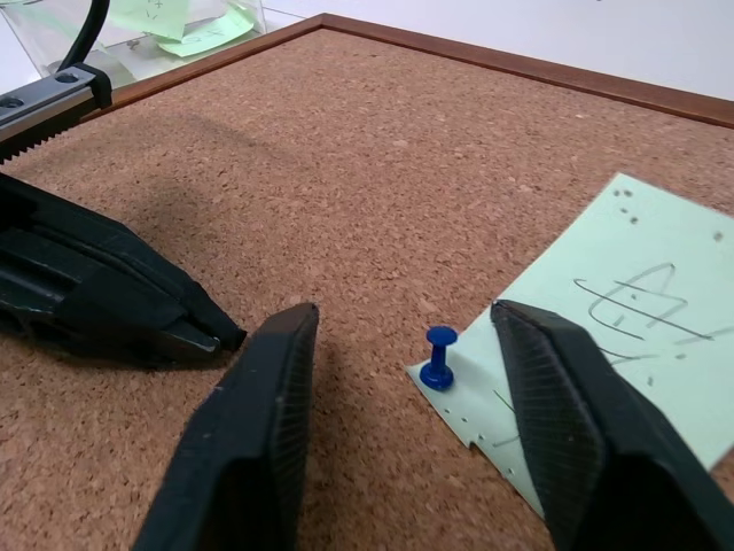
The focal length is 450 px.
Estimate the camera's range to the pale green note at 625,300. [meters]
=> About 0.113 m.
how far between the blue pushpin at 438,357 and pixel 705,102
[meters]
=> About 0.165 m.
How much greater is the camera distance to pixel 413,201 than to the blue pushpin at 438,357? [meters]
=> About 0.053 m.
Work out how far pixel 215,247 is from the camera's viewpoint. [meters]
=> About 0.142 m.
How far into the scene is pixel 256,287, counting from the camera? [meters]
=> About 0.128 m.
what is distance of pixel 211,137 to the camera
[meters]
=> About 0.197 m.
